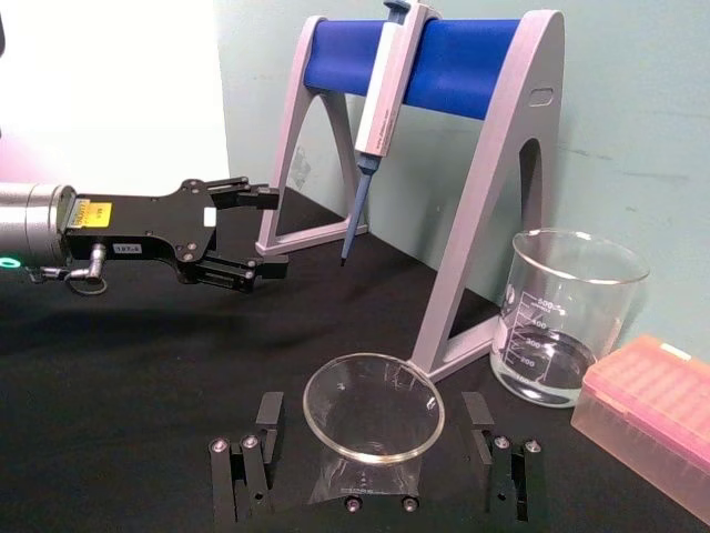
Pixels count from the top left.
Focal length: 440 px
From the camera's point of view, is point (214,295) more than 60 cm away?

No.

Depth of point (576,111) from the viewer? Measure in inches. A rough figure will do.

14 in.

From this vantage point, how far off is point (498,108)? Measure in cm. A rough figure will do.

30 cm.

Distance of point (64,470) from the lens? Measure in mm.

272 mm.

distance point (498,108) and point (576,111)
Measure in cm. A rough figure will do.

11 cm.

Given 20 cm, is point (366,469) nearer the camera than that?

Yes.

